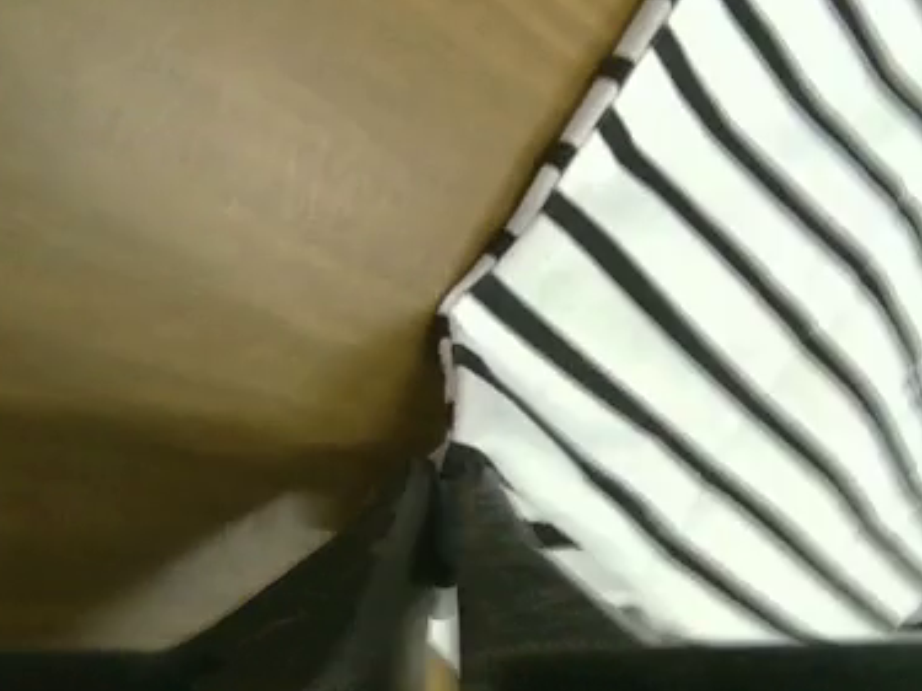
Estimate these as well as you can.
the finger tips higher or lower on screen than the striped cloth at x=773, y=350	lower
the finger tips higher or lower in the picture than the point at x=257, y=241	lower
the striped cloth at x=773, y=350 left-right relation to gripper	right
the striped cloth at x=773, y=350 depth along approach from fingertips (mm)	70
